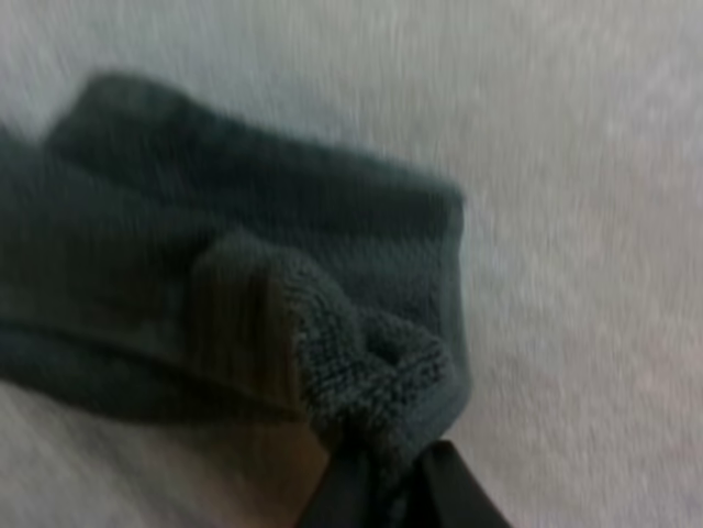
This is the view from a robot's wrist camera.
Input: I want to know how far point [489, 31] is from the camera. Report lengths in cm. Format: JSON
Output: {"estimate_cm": 35.6}
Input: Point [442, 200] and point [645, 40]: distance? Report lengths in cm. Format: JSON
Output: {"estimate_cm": 16.4}
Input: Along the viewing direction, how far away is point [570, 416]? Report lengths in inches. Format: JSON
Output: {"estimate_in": 13.5}
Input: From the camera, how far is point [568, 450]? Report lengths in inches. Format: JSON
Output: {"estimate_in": 13.4}
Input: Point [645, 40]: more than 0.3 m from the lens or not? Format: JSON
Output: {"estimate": true}
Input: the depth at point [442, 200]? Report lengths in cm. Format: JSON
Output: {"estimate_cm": 32.7}
